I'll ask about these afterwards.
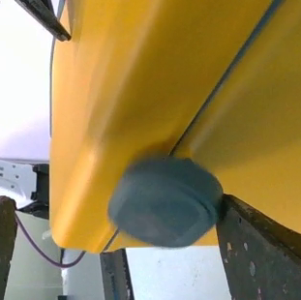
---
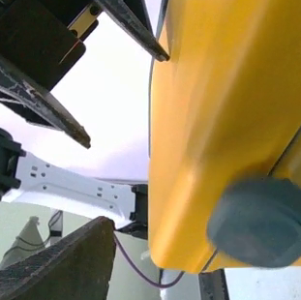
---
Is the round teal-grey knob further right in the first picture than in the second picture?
no
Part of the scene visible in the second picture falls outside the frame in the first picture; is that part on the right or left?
left
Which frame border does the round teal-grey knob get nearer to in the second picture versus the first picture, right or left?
right
